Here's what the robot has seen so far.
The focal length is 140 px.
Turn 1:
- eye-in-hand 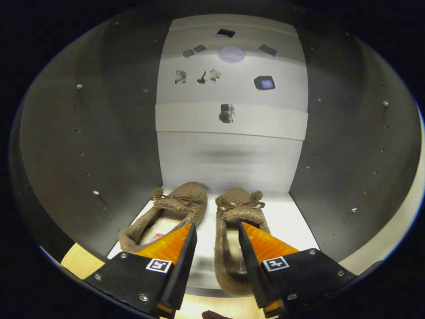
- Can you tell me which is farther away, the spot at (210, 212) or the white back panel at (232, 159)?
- The white back panel at (232, 159) is the more distant one.
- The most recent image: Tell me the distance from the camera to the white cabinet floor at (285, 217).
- Around 23.7 cm.
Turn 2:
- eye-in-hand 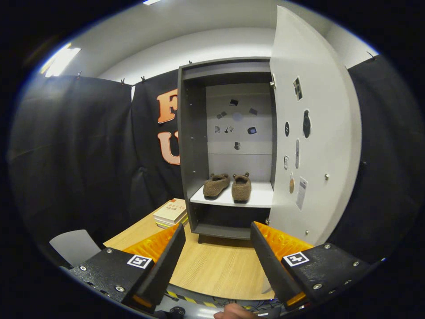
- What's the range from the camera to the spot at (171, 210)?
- I'd estimate 75.5 cm.
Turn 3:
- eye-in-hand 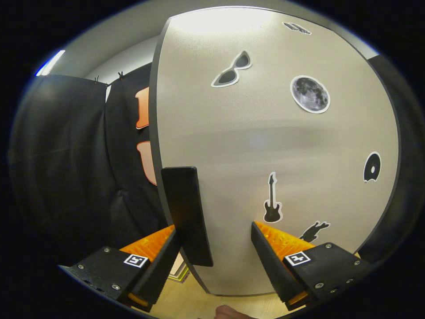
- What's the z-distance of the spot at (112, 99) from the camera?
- I'd estimate 79.6 cm.
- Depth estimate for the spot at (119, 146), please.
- Maybe 83.2 cm.
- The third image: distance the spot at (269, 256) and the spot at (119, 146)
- That's roughly 102.6 cm.
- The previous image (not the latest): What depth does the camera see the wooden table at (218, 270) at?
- About 41.3 cm from the camera.
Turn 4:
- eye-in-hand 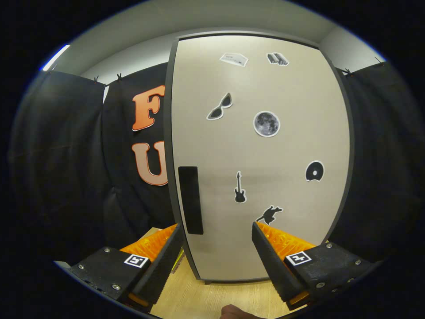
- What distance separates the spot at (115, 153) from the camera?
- The camera is 83.8 cm from the spot at (115, 153).
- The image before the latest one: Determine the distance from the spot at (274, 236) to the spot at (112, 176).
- About 108.4 cm, straight-line.
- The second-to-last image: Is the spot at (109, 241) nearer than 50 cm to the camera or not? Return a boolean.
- False
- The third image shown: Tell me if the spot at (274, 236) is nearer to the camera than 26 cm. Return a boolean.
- True
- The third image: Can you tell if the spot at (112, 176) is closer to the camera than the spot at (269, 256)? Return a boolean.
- False
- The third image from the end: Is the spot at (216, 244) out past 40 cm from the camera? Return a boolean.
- True
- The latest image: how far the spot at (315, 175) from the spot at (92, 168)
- Just about 120.0 cm.
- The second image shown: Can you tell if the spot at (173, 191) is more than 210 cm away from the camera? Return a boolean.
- False
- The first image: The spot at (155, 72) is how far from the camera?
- 24.2 cm.
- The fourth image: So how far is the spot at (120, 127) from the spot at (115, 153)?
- They're about 19.9 cm apart.
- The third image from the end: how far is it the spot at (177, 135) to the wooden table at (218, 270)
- It's about 99.6 cm.
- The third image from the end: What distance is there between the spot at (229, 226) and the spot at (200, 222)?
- The distance is about 14.5 cm.
